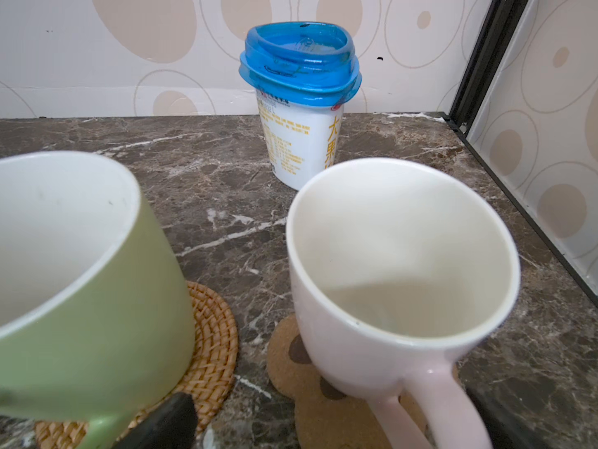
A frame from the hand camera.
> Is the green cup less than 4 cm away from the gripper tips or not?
nope
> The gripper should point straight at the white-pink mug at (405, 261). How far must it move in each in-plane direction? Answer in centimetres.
4.1 to the right, 1.4 up
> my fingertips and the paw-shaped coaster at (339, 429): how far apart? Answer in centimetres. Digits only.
7.1
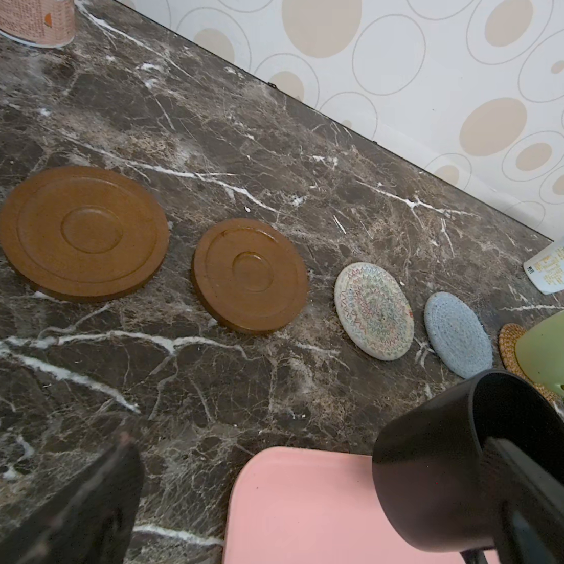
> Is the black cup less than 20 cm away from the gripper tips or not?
yep
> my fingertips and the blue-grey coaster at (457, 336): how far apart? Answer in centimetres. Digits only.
37.5
